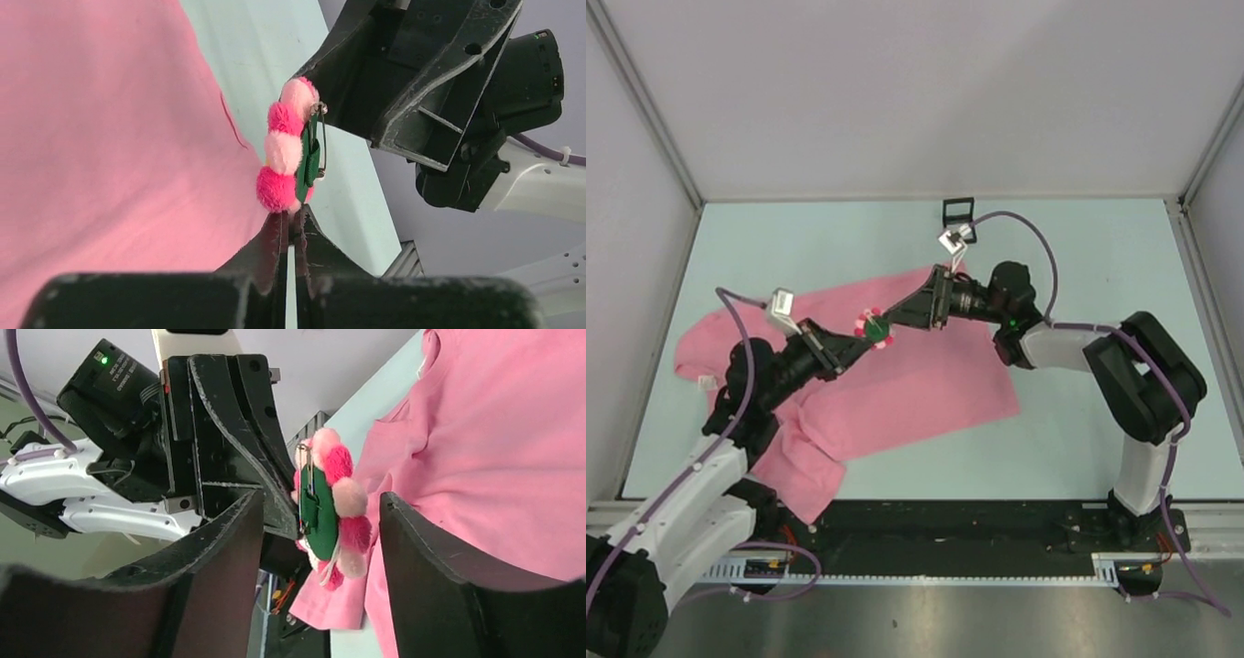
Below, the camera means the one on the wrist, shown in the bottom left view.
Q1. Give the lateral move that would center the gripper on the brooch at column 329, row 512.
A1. right: 0.4 centimeters

